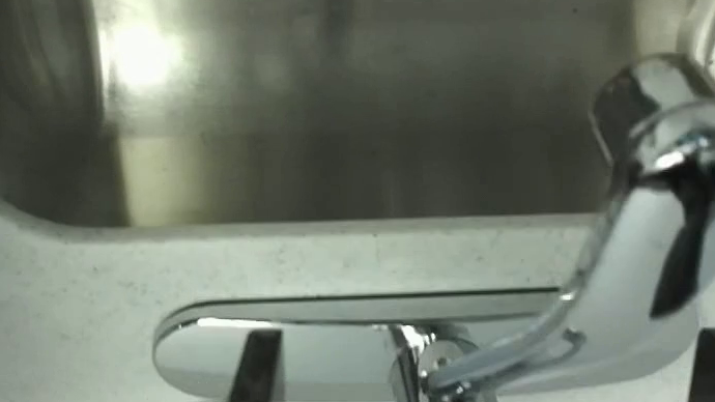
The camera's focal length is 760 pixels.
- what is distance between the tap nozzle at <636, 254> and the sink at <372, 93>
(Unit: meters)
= 0.303
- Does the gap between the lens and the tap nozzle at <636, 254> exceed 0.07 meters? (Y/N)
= Y
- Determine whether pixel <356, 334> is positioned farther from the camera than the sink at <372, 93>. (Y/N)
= N
